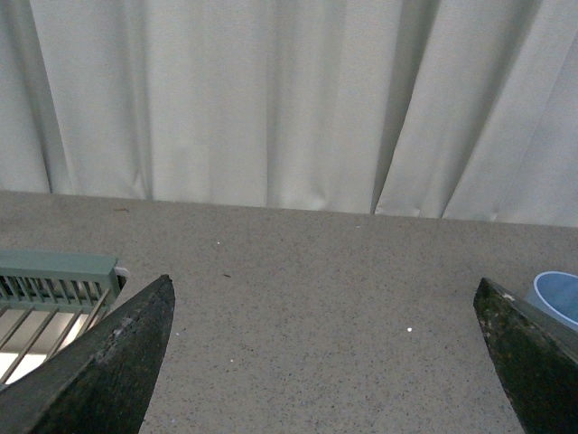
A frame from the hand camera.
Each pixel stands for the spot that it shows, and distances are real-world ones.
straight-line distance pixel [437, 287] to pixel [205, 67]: 464 mm.
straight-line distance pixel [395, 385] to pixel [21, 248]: 552 mm.
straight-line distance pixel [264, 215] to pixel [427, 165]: 291 mm.
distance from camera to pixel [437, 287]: 512 mm.
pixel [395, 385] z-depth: 380 mm.
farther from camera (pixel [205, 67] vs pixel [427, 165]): Pixel [427, 165].
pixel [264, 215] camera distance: 634 mm.
